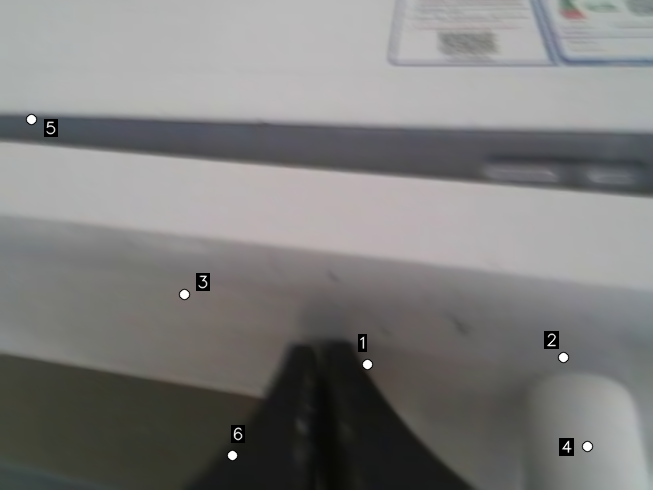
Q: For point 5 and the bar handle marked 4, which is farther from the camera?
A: point 5
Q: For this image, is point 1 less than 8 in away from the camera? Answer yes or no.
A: yes
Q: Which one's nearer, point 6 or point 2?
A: point 6
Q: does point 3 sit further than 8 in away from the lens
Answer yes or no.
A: no
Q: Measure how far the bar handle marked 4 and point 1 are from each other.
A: 1.6 in
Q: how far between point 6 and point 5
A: 4.5 in
